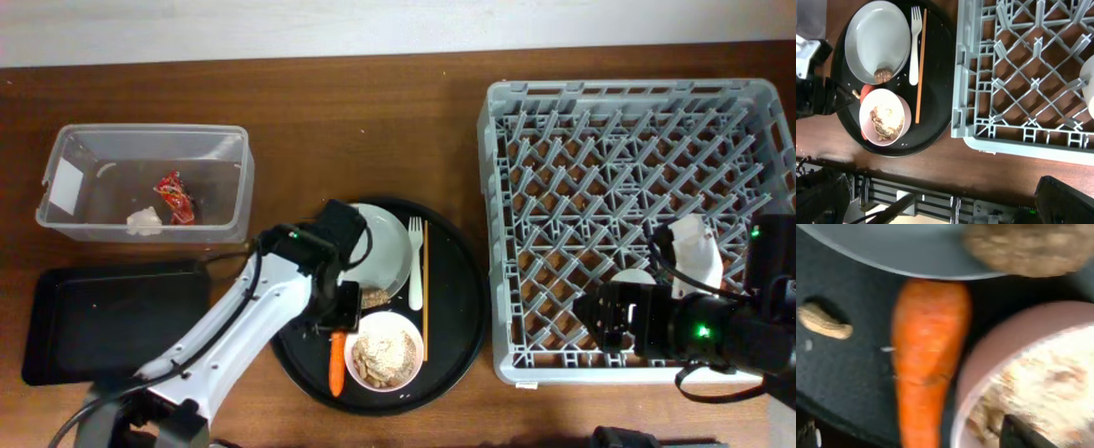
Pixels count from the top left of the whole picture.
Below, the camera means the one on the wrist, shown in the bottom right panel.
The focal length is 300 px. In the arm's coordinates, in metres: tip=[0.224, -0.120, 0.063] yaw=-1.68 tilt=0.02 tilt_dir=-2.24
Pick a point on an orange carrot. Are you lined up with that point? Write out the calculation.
Orange carrot: pixel (924, 377)
Going straight down, the gripper lands at: (907, 353)
Error right in the image ≈ 0.008 m
Error up in the image ≈ -0.012 m
Image right, in the arm's axes = (cos(yaw), sin(yaw)) = (cos(-1.68), sin(-1.68)) = (-0.109, -0.994)
Image up, in the arm's axes = (-sin(yaw), cos(yaw)) = (0.994, -0.109)
Move = error right × image right + error up × image up = 0.008 × (-0.109, -0.994) + (-0.012) × (0.994, -0.109) = (-0.013, -0.007) m
New position = tip + move = (0.224, -0.120) + (-0.013, -0.007) = (0.211, -0.127) m
Length of the move = √((-0.013)² + (-0.007)²) = 0.015 m
Lined up (within 0.02 m)? 0.015 < 0.02, so yes
